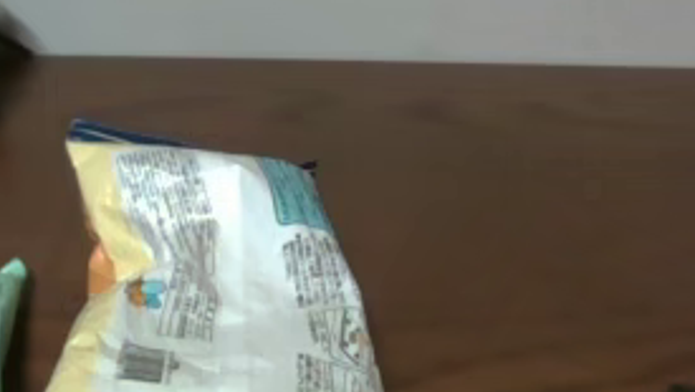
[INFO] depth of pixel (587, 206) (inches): 18.1
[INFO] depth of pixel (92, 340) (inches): 10.5
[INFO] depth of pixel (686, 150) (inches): 20.5
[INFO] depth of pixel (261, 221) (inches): 13.6
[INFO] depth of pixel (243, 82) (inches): 22.4
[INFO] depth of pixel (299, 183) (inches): 14.7
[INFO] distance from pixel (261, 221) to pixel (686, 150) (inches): 11.6
